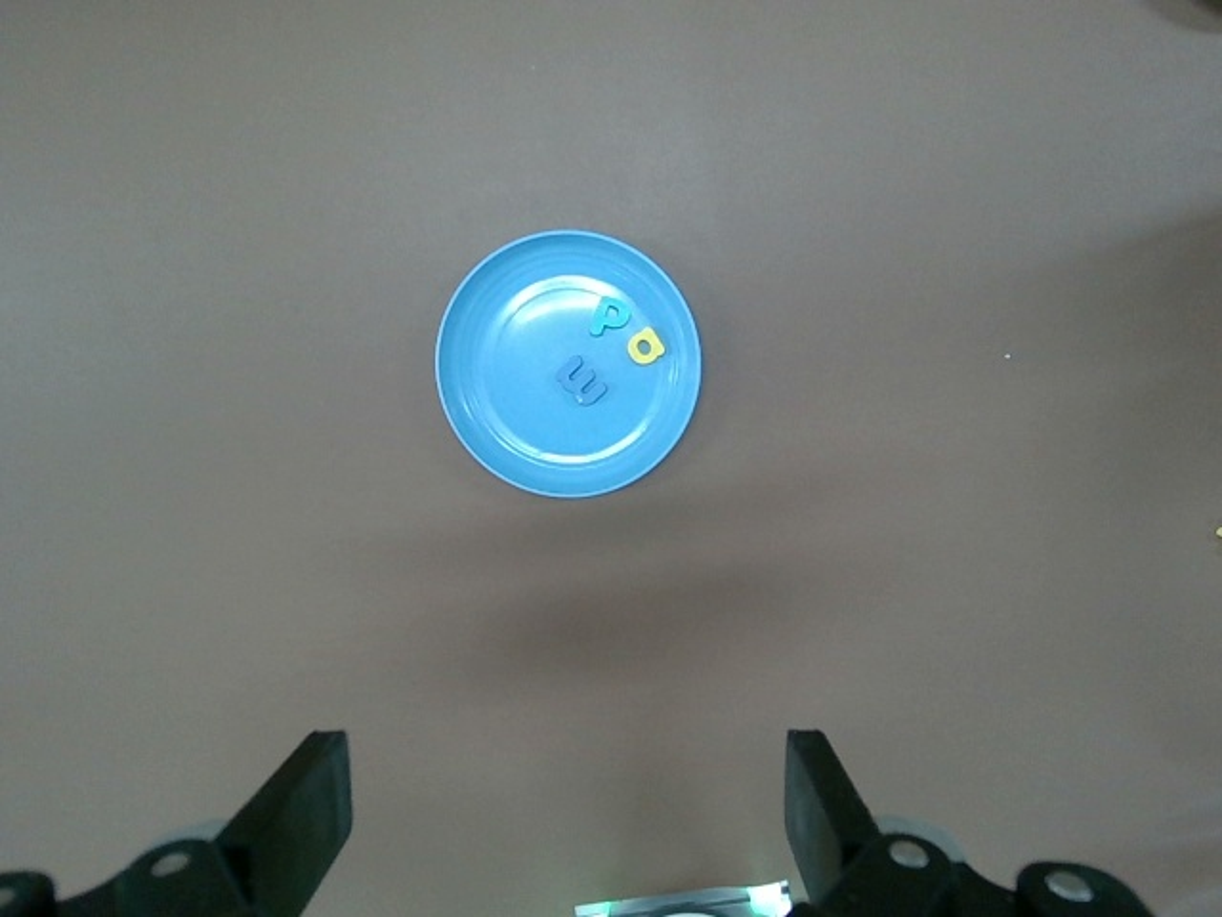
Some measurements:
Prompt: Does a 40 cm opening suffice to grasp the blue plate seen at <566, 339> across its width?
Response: Yep

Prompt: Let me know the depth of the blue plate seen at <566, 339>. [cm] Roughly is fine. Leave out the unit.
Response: 56

